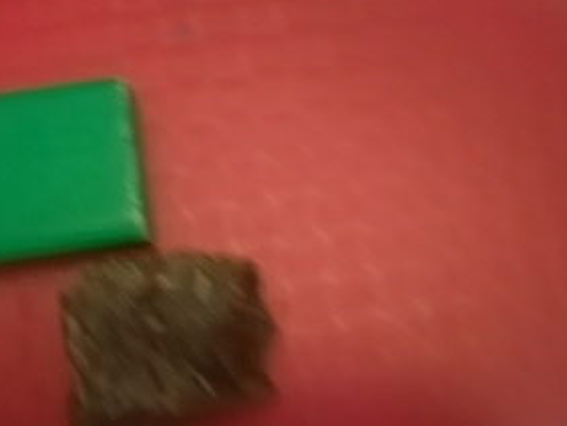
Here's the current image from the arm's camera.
### Depth to the spot at pixel column 51, row 302, please. [cm]
12.2 centimetres

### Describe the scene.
A rough, dark brown chunk that looks like a rock sits on a red surface, just below a smooth green block. The block is cut off by the left edge of the photo. The picture is blurry, and the right side shows only the red surface.

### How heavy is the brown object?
Can't tell from the photo.

### I want to know how far the spot at pixel column 175, row 39 is from the camera. [cm]
13.3 centimetres

